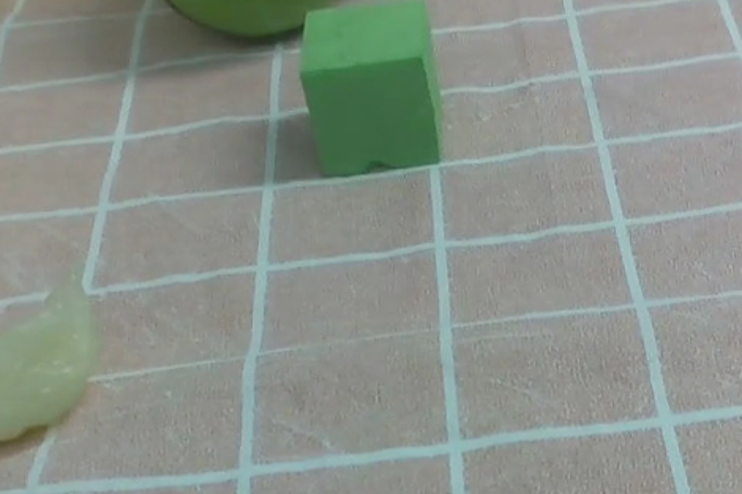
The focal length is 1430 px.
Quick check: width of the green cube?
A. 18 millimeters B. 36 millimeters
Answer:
B.
